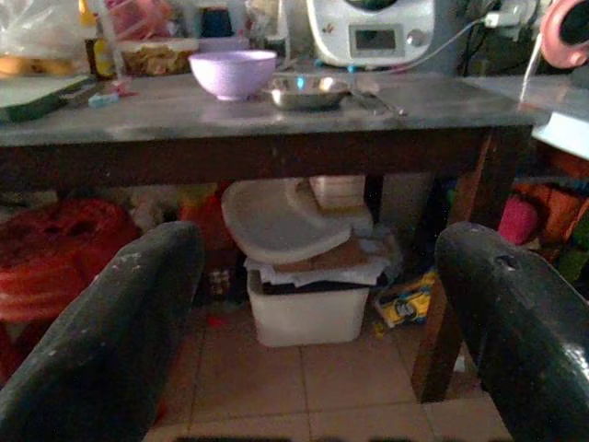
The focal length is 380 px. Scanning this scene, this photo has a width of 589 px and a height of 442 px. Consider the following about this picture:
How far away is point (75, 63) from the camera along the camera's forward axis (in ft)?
2.454

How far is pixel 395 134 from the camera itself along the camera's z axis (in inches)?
21.01

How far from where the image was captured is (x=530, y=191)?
40.06 inches

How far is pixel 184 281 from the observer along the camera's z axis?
0.283 feet

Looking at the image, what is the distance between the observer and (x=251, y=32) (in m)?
0.980

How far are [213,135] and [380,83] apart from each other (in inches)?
14.32

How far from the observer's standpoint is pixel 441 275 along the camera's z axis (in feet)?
0.320

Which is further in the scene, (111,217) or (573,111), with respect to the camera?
(111,217)

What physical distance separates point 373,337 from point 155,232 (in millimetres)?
1060

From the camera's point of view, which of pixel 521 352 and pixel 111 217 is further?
pixel 111 217

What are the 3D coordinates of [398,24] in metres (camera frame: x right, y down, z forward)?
(0.230, -0.429, 0.827)

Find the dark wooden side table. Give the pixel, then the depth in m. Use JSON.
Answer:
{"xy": [258, 120], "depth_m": 0.486}

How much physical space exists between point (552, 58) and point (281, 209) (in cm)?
72.8

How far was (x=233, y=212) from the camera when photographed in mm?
1077

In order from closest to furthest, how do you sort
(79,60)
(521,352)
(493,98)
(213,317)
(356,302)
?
(521,352)
(493,98)
(79,60)
(356,302)
(213,317)

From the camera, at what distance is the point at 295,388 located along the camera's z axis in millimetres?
929

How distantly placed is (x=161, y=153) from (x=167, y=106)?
9.1 centimetres

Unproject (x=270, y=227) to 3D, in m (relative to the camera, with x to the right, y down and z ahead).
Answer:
(-0.067, 0.027, 1.025)
